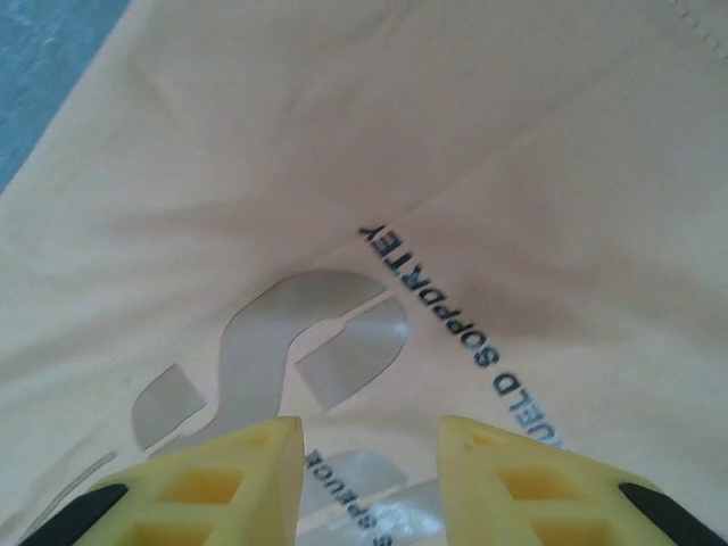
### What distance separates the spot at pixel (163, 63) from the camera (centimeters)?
approximately 11.3 cm

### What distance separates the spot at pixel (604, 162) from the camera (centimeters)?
approximately 9.5 cm

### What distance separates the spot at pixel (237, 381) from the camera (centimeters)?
approximately 13.1 cm

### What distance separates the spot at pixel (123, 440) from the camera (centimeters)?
approximately 14.7 cm

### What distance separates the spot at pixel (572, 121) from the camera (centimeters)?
approximately 9.5 cm

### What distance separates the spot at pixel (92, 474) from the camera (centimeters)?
approximately 15.5 cm

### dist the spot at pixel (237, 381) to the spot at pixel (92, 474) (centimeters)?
approximately 7.4 cm

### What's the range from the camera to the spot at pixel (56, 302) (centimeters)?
approximately 14.0 cm

